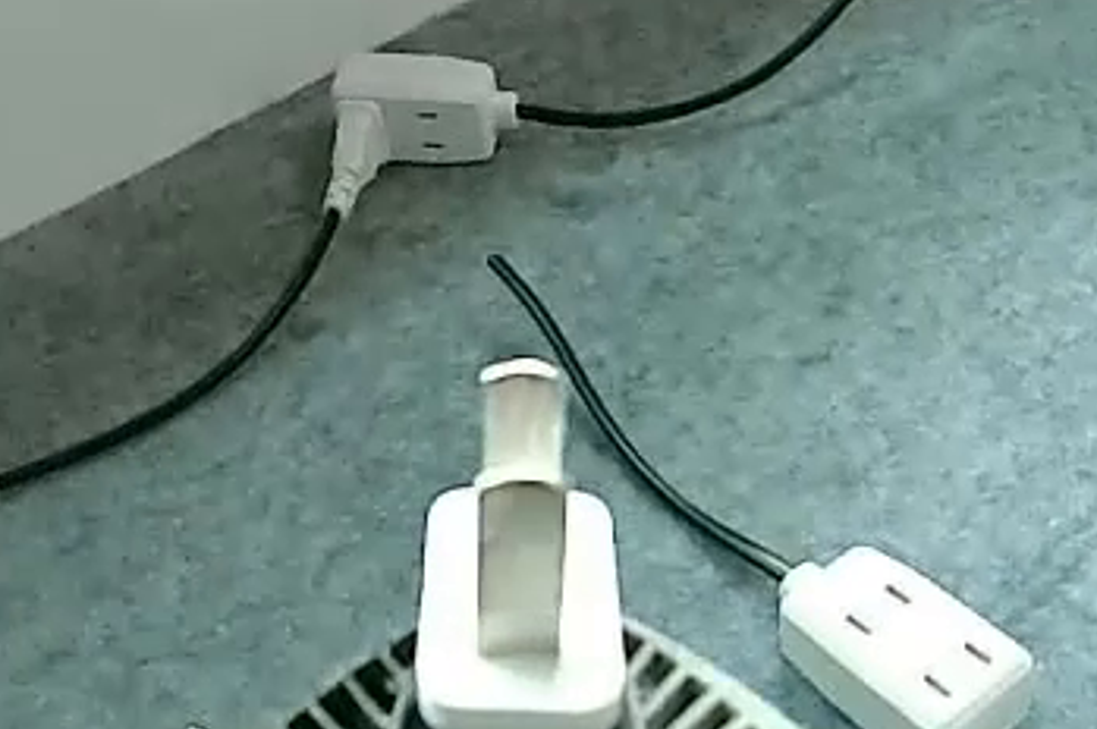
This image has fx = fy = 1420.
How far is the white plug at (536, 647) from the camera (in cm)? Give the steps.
Actual span ≈ 1.7 cm
Endpoints: (416, 647), (620, 647)
Apparent span = 620 - 416 = 204 px
Distance from the camera = focal length × actual span / apparent span = 1420 × 1.7 / 204 = 11.8 cm
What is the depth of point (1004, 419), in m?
0.358
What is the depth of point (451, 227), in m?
0.425
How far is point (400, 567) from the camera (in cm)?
34.6
